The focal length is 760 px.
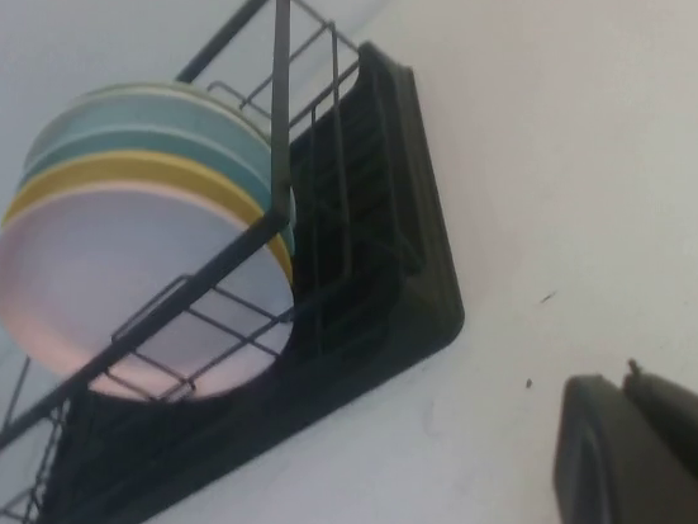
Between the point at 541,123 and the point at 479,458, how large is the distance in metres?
0.206

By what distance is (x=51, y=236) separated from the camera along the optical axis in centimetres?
44.2

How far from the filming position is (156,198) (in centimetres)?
42.6

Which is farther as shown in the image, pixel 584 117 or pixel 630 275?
pixel 584 117

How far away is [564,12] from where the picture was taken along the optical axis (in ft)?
1.644

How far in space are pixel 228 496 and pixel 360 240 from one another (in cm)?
18.5

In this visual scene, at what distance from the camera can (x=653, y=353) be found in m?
0.320

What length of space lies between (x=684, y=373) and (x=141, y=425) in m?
0.388

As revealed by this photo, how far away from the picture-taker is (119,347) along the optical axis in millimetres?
433

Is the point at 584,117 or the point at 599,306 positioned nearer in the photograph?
the point at 599,306

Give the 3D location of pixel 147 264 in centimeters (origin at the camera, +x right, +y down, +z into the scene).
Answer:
(-12.1, 0.2, 45.6)

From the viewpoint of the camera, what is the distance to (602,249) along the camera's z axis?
1.215ft

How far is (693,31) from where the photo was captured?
0.404m

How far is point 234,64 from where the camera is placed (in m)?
0.749

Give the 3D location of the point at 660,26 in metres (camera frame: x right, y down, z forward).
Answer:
(0.167, -0.127, 0.425)

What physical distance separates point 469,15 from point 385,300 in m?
0.288

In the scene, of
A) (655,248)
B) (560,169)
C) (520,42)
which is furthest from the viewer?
(520,42)

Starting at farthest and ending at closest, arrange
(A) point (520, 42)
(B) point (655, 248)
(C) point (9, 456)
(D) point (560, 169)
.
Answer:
1. (C) point (9, 456)
2. (A) point (520, 42)
3. (D) point (560, 169)
4. (B) point (655, 248)

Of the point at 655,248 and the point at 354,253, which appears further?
the point at 354,253

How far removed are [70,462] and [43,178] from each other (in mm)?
285

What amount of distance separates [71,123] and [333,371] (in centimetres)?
22.2

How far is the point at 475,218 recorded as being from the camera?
454mm

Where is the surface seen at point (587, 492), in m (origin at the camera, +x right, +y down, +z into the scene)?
(0.031, 0.030, 0.101)
